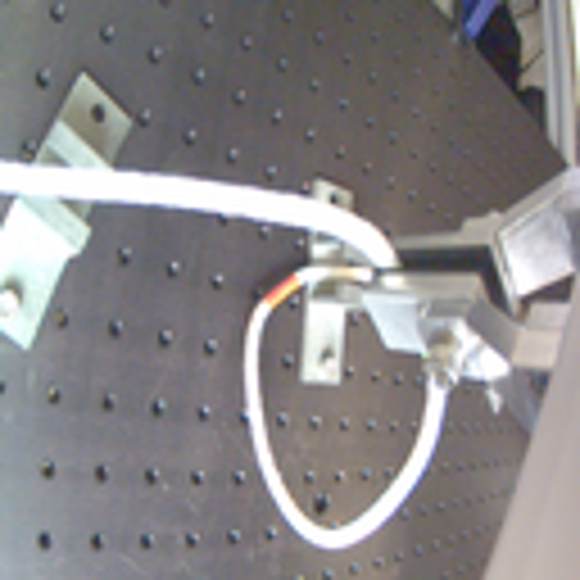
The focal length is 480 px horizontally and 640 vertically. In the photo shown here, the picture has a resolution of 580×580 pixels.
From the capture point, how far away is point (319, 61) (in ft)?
0.924

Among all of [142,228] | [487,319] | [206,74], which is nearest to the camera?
[487,319]

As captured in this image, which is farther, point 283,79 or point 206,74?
point 283,79

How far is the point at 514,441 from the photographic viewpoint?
45.5cm

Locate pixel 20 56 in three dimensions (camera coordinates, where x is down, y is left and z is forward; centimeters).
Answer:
(-7.5, 11.3, 17.5)

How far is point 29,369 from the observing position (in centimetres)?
18.0

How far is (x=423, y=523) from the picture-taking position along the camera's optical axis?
0.352 meters

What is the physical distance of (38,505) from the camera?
7.12 inches

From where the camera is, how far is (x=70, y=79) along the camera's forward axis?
0.190 metres

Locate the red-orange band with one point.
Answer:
[283,292]

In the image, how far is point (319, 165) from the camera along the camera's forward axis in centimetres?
28.1

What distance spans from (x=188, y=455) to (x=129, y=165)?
0.107m

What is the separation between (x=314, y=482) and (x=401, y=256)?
165 mm

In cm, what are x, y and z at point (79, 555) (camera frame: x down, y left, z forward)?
(8.8, 9.3, 19.1)

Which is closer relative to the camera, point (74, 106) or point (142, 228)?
point (74, 106)

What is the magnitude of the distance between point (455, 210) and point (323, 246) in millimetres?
156

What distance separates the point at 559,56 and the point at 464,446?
0.488m

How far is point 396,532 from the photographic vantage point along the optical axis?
1.083ft
